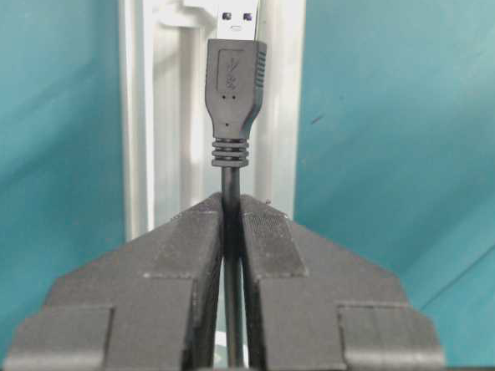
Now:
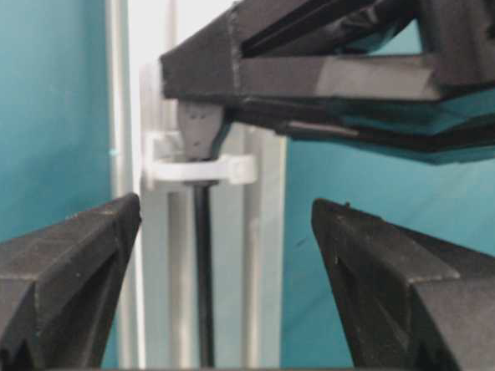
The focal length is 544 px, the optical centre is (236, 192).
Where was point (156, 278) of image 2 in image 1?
[168, 126]
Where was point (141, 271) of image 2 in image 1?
[153, 116]
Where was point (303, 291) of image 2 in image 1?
[317, 174]
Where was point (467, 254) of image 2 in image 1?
on the gripper
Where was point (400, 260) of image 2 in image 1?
on the gripper
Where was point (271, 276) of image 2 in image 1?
[287, 141]
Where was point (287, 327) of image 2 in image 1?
[300, 210]
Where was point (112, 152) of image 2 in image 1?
out of view
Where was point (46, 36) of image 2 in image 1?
out of view
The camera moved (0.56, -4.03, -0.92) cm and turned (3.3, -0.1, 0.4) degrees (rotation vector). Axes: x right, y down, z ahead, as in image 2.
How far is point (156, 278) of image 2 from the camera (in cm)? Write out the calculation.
In image 1: (168, 126)
Lens distortion: small
Corrected for the turn = (168, 126) rotated by (-3.3, 0.1, -0.4) degrees = (169, 158)
Shift in y = 158 - 278 = -120 px
Pixels from centre = 158 - 192 = -34 px
Depth = (focal length · move down - pixels from centre · move ahead) / shift = (544 · (-4.03) - (-34) · (-0.92)) / (-120) = (-2192.32 - 31.28) / (-120) = -2223.6 / (-120) = 18.5 cm
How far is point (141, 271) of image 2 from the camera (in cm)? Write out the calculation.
In image 1: (153, 116)
Lens distortion: small
Corrected for the turn = (153, 116) rotated by (-3.3, 0.1, -0.4) degrees = (154, 148)
Shift in y = 148 - 271 = -123 px
Pixels from centre = 148 - 192 = -44 px
Depth = (focal length · move down - pixels from centre · move ahead) / shift = (544 · (-4.03) - (-44) · (-0.92)) / (-123) = (-2192.32 - 40.48) / (-123) = -2232.8 / (-123) = 18.2 cm
